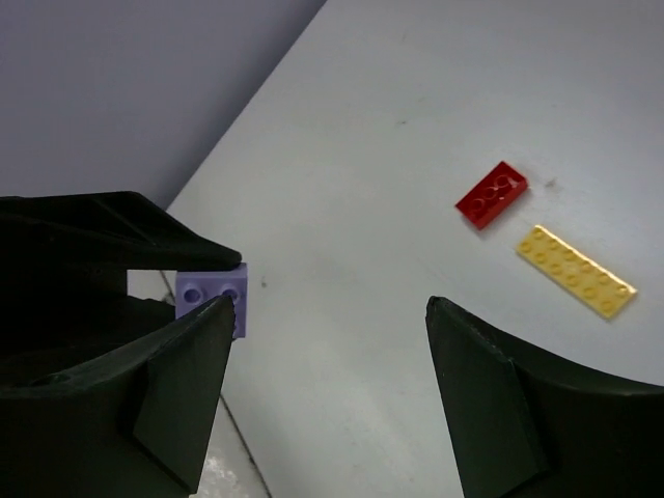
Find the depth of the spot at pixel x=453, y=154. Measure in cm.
45.3 centimetres
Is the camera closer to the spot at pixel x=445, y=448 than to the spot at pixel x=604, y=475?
no
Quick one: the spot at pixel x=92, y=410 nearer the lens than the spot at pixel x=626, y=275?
yes
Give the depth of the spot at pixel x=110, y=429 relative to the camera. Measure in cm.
7.0 centimetres
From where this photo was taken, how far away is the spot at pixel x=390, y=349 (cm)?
42.5 centimetres
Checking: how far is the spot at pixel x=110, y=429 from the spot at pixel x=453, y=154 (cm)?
44.3 centimetres
